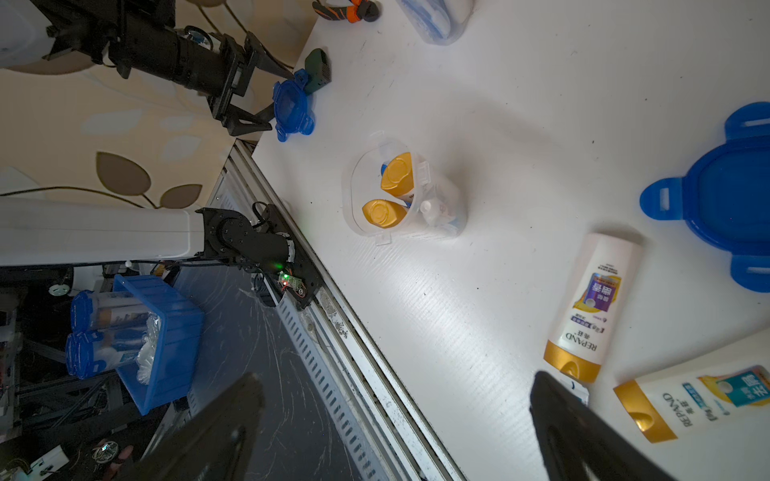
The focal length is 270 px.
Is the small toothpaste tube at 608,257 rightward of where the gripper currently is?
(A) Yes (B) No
(A)
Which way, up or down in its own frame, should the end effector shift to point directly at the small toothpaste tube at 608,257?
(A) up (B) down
(B)
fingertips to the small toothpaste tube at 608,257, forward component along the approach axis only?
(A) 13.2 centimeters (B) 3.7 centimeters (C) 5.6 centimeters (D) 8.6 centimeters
(A)
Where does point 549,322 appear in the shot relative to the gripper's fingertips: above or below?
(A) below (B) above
(B)
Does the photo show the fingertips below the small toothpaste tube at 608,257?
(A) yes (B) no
(A)
